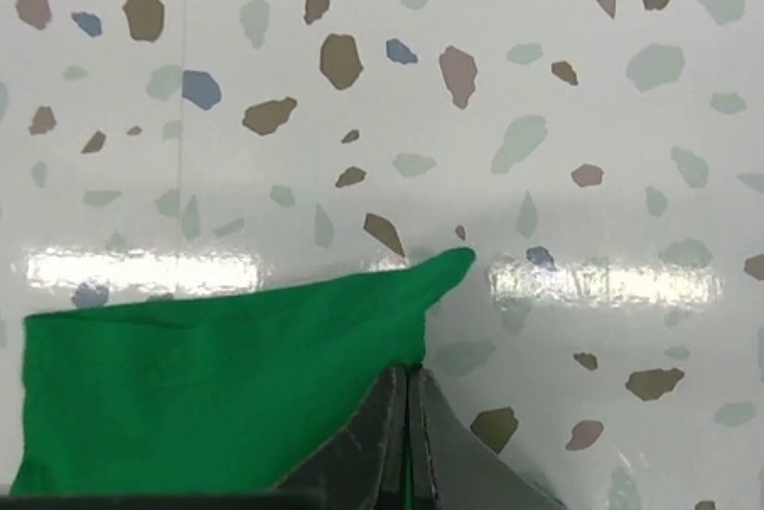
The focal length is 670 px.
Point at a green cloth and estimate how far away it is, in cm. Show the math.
Pixel: (206, 396)
Opposite edges: (23, 421), (420, 359)
Apparent size = sqrt((420 - 23)**2 + (421 - 359)**2) = 402 px
True size ~ 14.3 cm
Distance from the camera = focal length * true size / apparent size = 670 * 14.3 / 402 = 23.8 cm
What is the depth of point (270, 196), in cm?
22.8
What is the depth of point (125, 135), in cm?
23.0
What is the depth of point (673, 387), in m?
0.23
